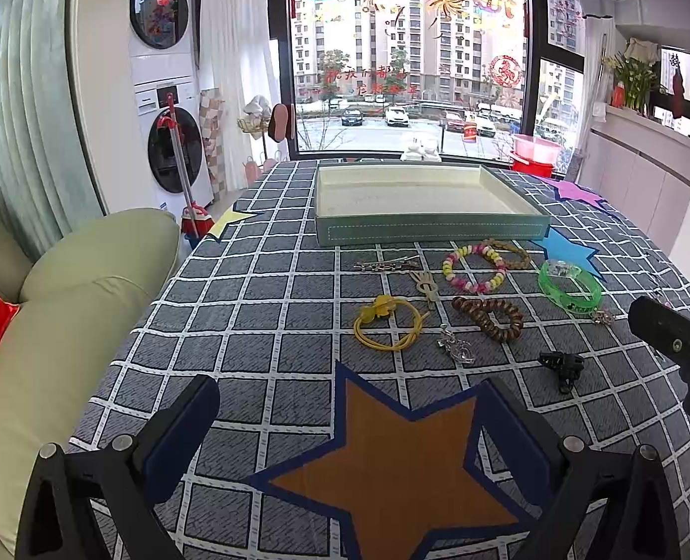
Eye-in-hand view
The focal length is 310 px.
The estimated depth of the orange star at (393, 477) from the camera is 14 cm.
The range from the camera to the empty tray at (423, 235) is 33 cm.
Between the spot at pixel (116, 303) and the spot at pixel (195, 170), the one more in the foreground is the spot at pixel (116, 303).
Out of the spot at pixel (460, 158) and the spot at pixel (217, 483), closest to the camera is the spot at pixel (217, 483).
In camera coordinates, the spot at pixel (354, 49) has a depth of 168 cm.
